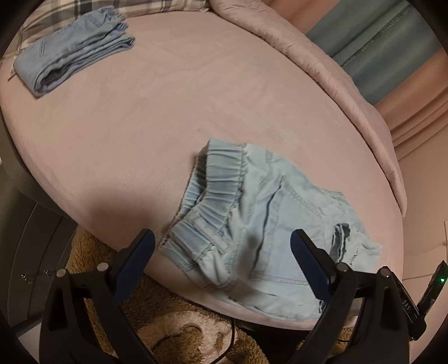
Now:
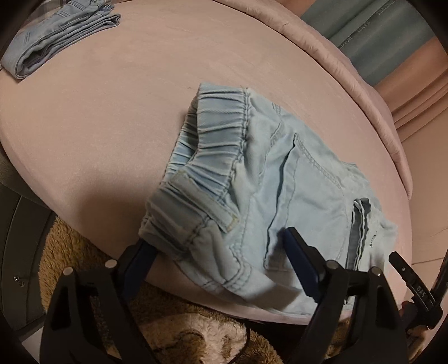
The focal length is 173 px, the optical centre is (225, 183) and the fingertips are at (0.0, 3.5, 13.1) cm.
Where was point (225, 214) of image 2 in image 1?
[222, 243]
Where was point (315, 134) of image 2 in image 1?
[301, 172]
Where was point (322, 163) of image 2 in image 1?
[306, 196]
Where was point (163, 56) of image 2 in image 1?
[175, 94]
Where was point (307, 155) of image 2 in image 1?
[292, 192]
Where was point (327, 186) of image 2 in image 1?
[308, 216]
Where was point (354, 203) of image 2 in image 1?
[335, 227]
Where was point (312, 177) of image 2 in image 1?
[294, 210]
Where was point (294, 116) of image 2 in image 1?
[283, 159]
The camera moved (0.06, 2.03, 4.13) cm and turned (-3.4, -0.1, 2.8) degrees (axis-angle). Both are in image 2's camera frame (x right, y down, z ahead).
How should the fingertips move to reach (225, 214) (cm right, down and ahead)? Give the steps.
In image 1: (222, 243)
Lens distortion: too large to triangulate
Depth ≈ 7.8 cm
Right of the camera = (x - centre x) × depth / focal length = (225 - 225) × 7.8 / 173 = 0.0 cm
Down from the camera = (y - centre y) × depth / focal length = (214 - 183) × 7.8 / 173 = 1.4 cm
Offset = (right, down, depth) - fingertips = (0.0, 1.4, 7.8) - (0.0, 3.5, 13.1) = (0.0, -2.1, -5.3) cm
Between the fingers? no
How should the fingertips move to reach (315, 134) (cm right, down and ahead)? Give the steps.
In image 1: (301, 172)
Lens distortion: too large to triangulate
Depth ≈ 15.1 cm
Right of the camera ≈ 9.0 cm
Down from the camera ≈ -4.9 cm
Offset = (right, down, depth) - fingertips = (9.0, -4.9, 15.1) - (0.0, 3.5, 13.1) = (9.0, -8.4, 2.0) cm
Between the fingers? no
